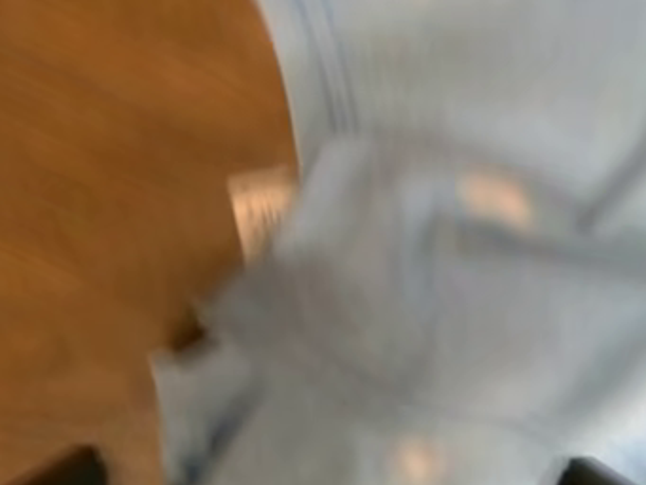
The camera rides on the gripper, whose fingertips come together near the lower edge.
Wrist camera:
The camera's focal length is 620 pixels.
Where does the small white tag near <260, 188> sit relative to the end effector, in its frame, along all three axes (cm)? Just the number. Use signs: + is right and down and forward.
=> -2, 0, 12
